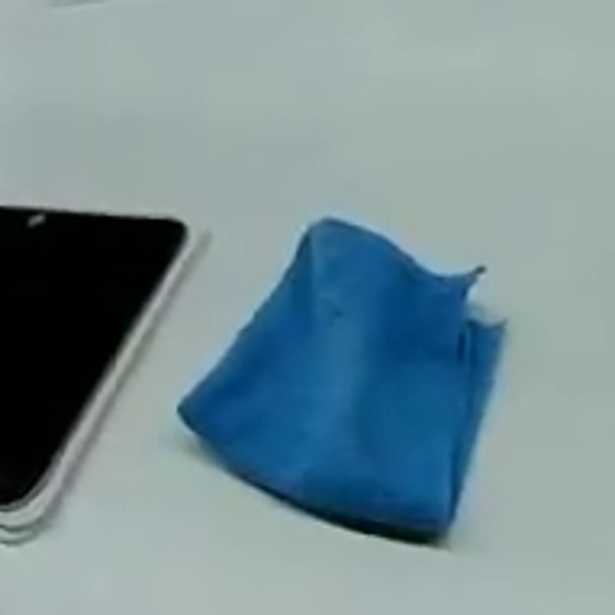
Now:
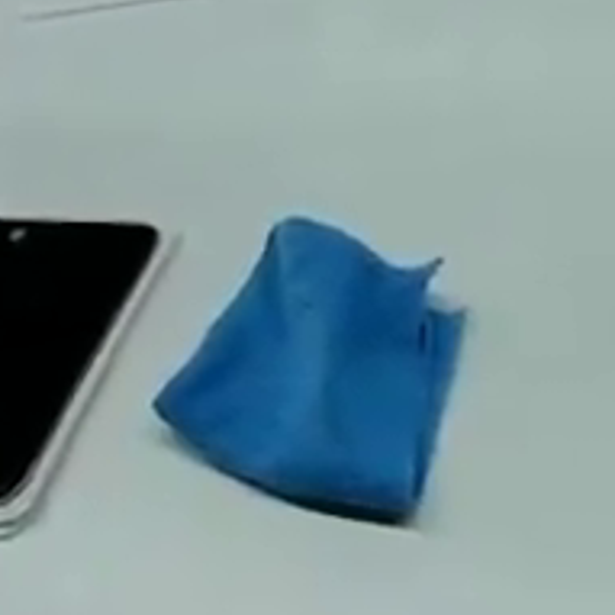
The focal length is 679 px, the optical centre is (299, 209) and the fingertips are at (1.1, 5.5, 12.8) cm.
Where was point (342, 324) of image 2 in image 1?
[377, 333]
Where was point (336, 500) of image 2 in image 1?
[365, 517]
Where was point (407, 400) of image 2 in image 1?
[443, 414]
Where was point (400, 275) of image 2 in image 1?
[439, 282]
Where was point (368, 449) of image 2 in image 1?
[401, 464]
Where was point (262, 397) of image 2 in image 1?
[290, 407]
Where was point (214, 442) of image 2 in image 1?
[239, 452]
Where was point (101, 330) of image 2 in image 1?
[124, 328]
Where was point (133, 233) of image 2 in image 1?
[159, 227]
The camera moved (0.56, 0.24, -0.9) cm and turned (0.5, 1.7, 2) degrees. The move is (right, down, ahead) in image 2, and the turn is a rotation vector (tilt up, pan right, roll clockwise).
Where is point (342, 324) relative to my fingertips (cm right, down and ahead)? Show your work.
Same point in image 1: (377, 333)
Lens distortion: small
Without the rotation = (377, 333) rotated by (-0.5, -1.7, -2) degrees = (361, 336)
Disparity in x = 361 - 342 = 19 px
Pixels from centre = 361 - 299 = 62 px
Depth = (focal length · move right - pixels from centre · move ahead) / disparity = (679 · 0.56 - 62 · (-0.9)) / 19 = (380.24 - (-55.8)) / 19 = 436.04 / 19 = 22.9 cm
Right of the camera = (x - centre x) · depth / focal length = (342 - 299) · 22.9 / 679 = 1.5 cm
Down from the camera = (y - centre y) · depth / focal length = (324 - 209) · 22.9 / 679 = 3.9 cm
Offset = (right, down, depth) - fingertips = (1.5, 3.9, 22.9) - (1.1, 5.5, 12.8) = (0.4, -1.6, 10.1) cm
If I closed now, would that point be between the fingertips? no
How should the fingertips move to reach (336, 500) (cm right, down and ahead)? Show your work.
Same point in image 1: (365, 517)
Lens distortion: too large to triangulate
Estimated depth ≈ 19.4 cm
Right of the camera ≈ 1.1 cm
Down from the camera ≈ 8.9 cm
Offset = (right, down, depth) - fingertips = (1.1, 8.9, 19.4) - (1.1, 5.5, 12.8) = (0.0, 3.4, 6.6) cm
If I closed now, would that point be between the fingertips? no
